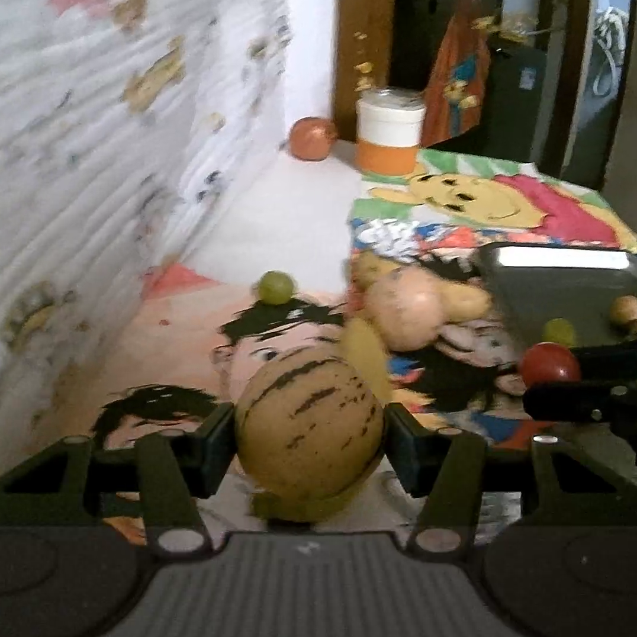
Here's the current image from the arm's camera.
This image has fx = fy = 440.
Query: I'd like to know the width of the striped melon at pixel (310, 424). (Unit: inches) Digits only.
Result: 2
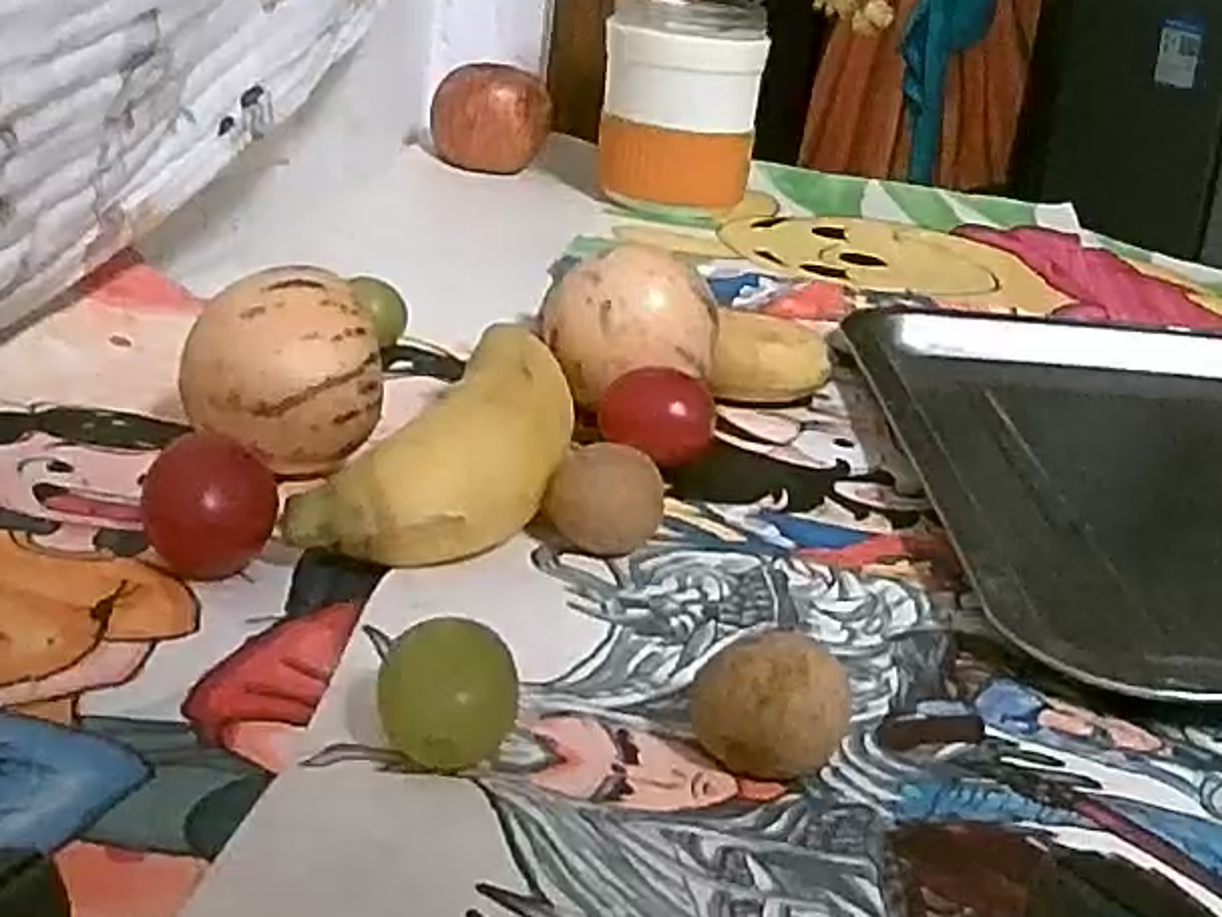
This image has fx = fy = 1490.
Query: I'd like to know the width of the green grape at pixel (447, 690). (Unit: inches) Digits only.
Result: 1
